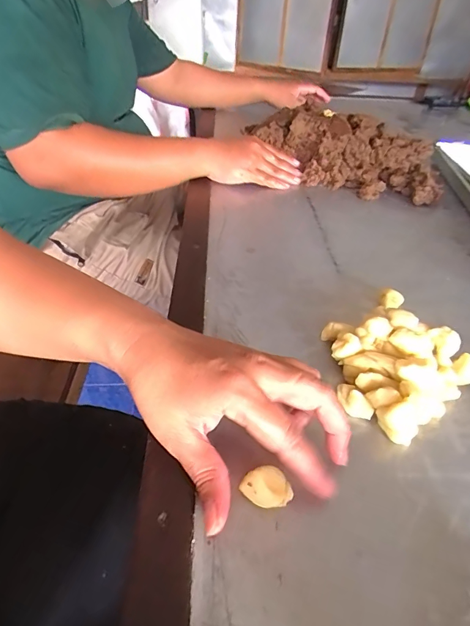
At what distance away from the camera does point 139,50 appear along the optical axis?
902 mm

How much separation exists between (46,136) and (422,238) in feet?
1.72

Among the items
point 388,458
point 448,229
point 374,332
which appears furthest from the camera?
point 448,229

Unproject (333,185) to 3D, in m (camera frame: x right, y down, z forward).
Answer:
(0.161, -0.210, 0.655)

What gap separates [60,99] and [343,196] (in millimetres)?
430

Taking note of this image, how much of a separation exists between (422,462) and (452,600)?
84mm

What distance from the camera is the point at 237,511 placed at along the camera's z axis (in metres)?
0.25

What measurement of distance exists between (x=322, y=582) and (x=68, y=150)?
550 mm

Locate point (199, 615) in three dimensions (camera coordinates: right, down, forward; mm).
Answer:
(-19, 160, 210)

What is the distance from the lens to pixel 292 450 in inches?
9.61

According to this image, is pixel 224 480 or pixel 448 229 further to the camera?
pixel 448 229

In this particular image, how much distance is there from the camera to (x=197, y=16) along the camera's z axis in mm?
2230

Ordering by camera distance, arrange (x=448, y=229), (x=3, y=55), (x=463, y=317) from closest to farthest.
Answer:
(x=463, y=317) → (x=3, y=55) → (x=448, y=229)

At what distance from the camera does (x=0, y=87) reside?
50.7 cm

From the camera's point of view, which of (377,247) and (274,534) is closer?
(274,534)

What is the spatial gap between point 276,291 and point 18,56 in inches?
16.96

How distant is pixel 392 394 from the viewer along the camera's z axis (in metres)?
0.30

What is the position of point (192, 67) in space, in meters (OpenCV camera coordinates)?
(-0.099, -0.575, 0.933)

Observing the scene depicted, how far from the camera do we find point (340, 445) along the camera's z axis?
0.875ft

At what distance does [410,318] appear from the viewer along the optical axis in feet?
1.11

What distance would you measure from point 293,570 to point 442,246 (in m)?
0.46

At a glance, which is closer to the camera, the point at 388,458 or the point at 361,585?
the point at 361,585

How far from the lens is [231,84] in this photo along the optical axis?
104.8 cm
